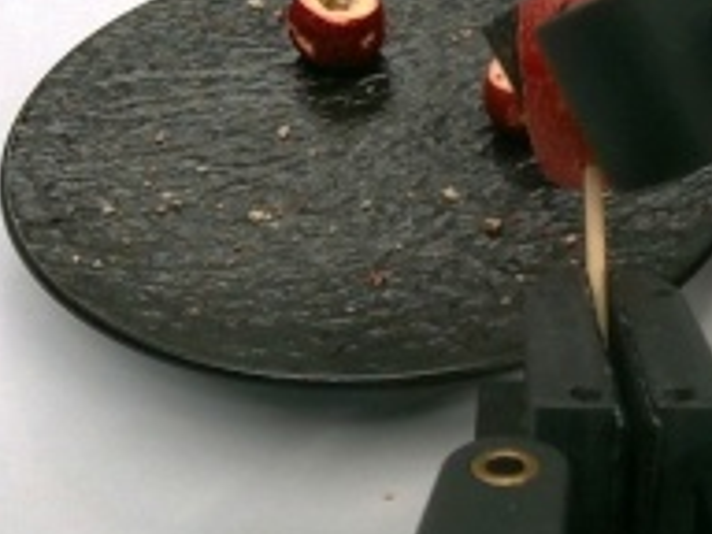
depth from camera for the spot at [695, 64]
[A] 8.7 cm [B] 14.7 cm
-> [A]
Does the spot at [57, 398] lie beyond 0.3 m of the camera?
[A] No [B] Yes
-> [A]
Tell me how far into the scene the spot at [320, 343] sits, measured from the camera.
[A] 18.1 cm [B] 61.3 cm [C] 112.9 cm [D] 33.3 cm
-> [A]
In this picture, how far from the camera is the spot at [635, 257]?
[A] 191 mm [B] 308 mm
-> [A]
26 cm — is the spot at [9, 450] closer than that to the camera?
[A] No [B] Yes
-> [B]
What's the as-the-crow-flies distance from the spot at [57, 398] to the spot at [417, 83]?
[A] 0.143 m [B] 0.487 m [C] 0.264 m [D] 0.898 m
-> [A]
